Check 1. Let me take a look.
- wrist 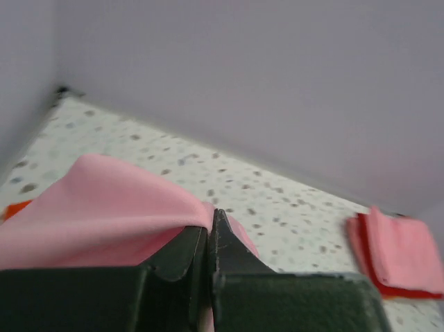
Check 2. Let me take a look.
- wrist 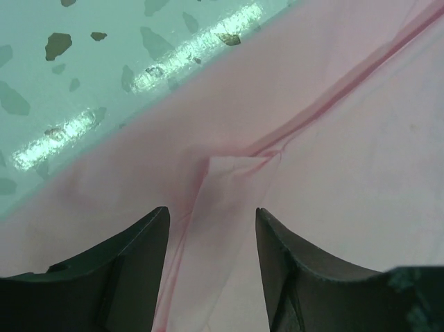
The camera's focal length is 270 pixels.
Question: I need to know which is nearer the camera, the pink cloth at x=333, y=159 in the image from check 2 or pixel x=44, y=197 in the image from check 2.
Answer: Pixel x=44, y=197 in the image from check 2

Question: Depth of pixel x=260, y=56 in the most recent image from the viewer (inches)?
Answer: 7.4 inches

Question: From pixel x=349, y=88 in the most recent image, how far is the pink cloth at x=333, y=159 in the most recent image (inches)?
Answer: 2.3 inches

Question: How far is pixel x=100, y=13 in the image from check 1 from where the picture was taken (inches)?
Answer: 19.5 inches

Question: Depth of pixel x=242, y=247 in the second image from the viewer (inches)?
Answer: 8.6 inches

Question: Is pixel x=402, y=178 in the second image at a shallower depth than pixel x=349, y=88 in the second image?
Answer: No

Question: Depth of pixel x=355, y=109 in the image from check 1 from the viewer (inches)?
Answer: 24.9 inches

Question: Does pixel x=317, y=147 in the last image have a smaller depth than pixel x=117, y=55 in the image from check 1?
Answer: Yes

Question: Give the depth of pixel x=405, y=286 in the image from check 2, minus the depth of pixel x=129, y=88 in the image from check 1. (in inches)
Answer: -23.1 inches

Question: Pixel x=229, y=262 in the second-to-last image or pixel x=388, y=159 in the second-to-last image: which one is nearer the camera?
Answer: Pixel x=229, y=262 in the second-to-last image

